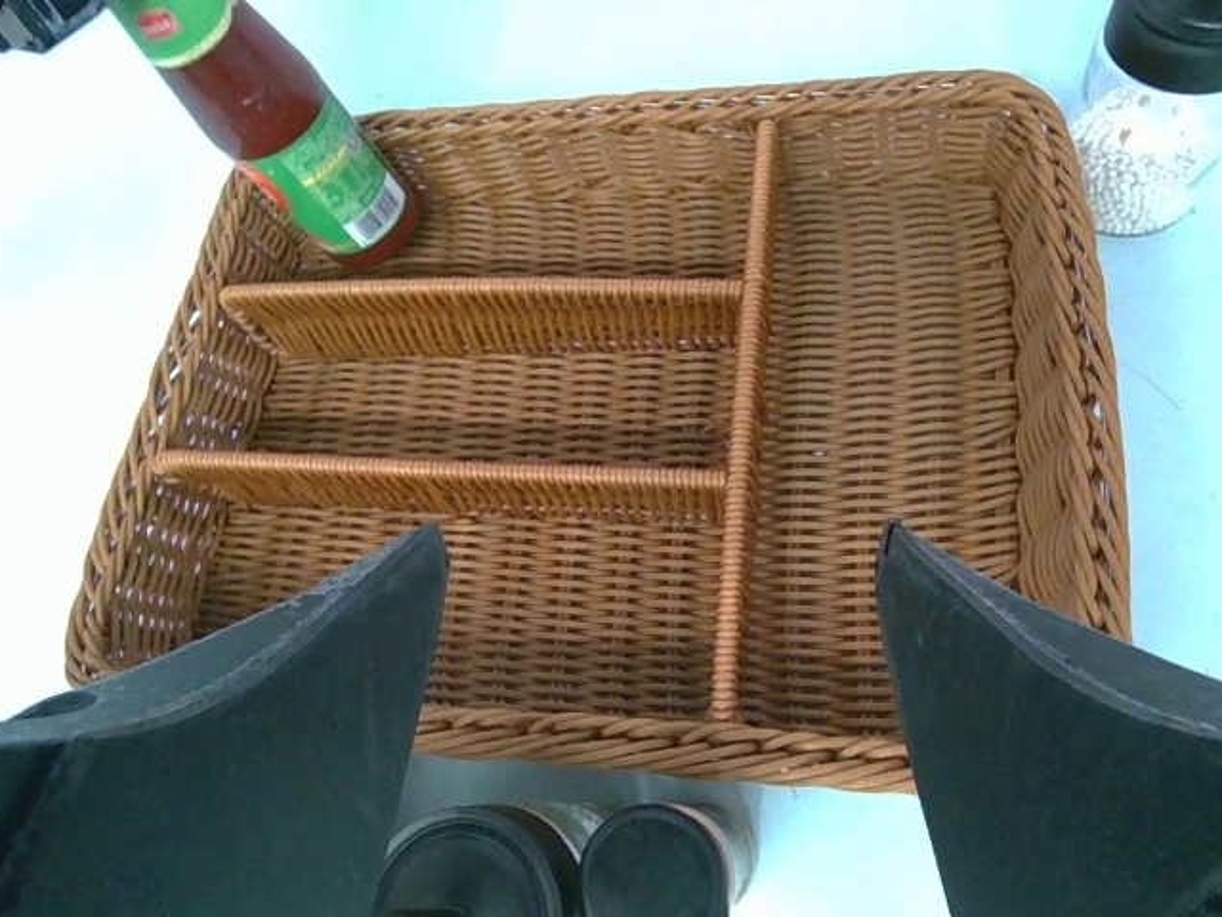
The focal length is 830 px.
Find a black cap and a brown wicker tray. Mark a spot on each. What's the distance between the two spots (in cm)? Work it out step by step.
Black cap: at (1196, 46), depth ≈ 29.2 cm
Brown wicker tray: at (661, 377), depth ≈ 38.7 cm
Difference across the image ≈ 22.2 cm
Depth difference = 38.7 - 29.2 = 9.5 cm
Distance = sqrt(difference across the image^2 + depth difference^2) = sqrt(22.2^2 + 9.5^2) = 24.1 cm
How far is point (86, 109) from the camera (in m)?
0.563
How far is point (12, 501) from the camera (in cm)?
44.3
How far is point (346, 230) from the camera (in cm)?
37.5
